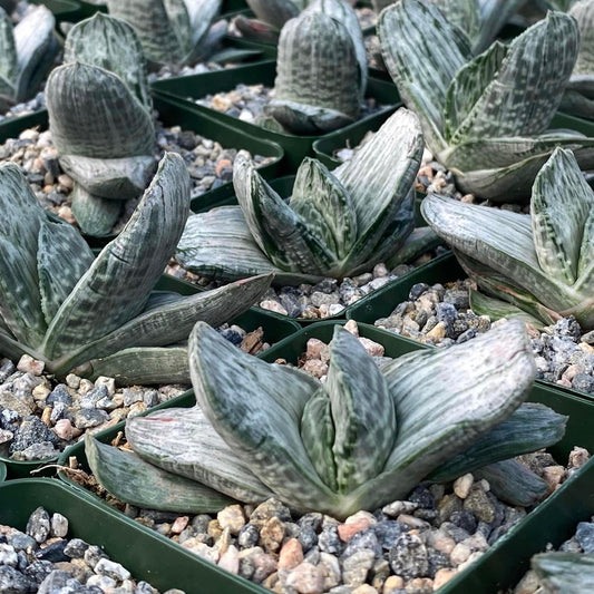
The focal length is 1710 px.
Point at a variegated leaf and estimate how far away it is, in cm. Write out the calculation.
Pixel: (125, 264)
Edges: (58, 356), (187, 173)
Apparent size = √((187 − 58)² + (356 − 173)²) = 224 px
Physical size ≈ 5.7 cm
Depth = focal length × physical size ÷ apparent size = 1710 × 5.7 ÷ 224 = 43.5 cm
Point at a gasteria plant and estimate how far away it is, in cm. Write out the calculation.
Pixel: (330, 426)
Edges: (89, 459), (561, 416)
Apparent size = √((561 − 89)² + (459 − 416)²) = 474 px
Physical size ≈ 10.4 cm
Depth = focal length × physical size ÷ apparent size = 1710 × 10.4 ÷ 474 = 37.5 cm
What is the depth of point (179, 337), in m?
0.45
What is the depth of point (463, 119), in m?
0.56
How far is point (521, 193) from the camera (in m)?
0.54
